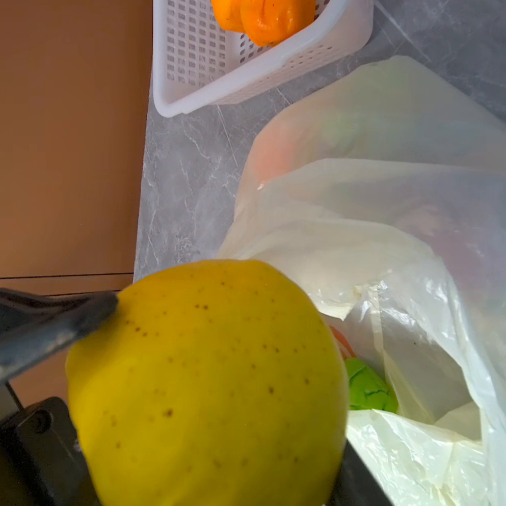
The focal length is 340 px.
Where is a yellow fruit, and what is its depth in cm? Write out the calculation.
Position in the image: (208, 399)
Edges: (86, 459), (345, 376)
Span in pixels = sqrt((345 - 86)**2 + (459 - 376)**2) = 272 px
True span ~ 6.0 cm
Depth = focal length * true span / span in pixels = 340 * 6.0 / 272 = 7.5 cm
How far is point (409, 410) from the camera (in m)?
0.291
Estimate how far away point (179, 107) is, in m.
0.380
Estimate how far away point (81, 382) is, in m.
0.075
